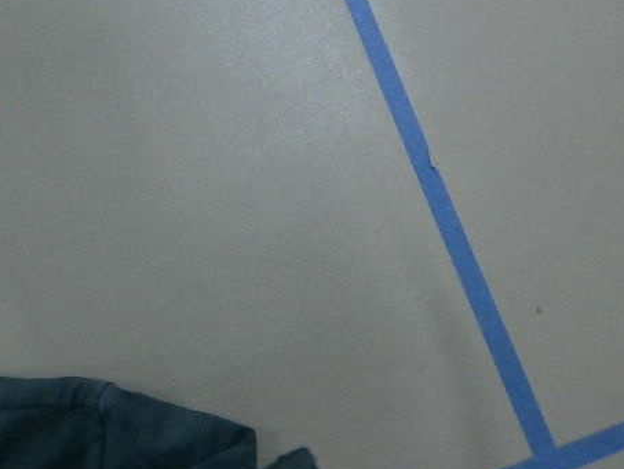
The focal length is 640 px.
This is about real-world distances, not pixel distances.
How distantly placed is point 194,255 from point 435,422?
0.406 feet

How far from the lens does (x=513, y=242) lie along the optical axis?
11.04 inches

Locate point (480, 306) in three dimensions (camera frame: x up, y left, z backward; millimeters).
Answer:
(-31, -71, -276)

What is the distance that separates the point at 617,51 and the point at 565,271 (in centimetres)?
10.6

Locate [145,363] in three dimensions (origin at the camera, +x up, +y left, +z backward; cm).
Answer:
(-5.5, 7.1, -27.3)

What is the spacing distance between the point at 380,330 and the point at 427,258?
3.7 cm

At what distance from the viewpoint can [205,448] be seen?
260 millimetres

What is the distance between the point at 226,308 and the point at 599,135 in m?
0.18

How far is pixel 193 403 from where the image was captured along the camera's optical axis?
270 mm

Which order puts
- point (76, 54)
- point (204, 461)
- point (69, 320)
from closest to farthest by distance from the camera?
point (204, 461) → point (69, 320) → point (76, 54)

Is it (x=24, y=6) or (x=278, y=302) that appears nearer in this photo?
(x=278, y=302)

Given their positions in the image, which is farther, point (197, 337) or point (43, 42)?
point (43, 42)

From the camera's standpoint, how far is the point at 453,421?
0.878 feet

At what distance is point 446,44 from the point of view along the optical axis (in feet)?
0.97

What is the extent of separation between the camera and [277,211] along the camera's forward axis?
28.3 centimetres

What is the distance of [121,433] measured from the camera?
259 mm

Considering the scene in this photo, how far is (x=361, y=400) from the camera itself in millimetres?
269

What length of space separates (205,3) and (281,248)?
0.411ft

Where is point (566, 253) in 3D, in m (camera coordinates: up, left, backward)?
(-0.008, -0.110, -0.279)

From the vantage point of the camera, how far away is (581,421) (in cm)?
26.7

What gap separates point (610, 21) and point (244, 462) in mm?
256

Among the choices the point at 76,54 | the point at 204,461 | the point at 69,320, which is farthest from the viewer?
the point at 76,54

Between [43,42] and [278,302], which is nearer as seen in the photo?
[278,302]
